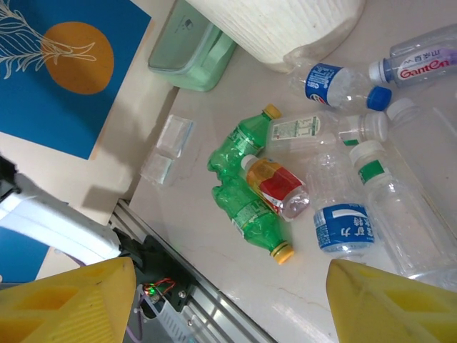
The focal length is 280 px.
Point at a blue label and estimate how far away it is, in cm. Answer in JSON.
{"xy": [321, 75], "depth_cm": 40.5}
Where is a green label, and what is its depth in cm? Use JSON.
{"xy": [372, 169], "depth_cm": 33.0}
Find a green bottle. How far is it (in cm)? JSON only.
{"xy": [255, 221], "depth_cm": 41.1}
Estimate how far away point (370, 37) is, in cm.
43.5
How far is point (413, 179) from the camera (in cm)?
29.6
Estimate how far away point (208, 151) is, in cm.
61.4
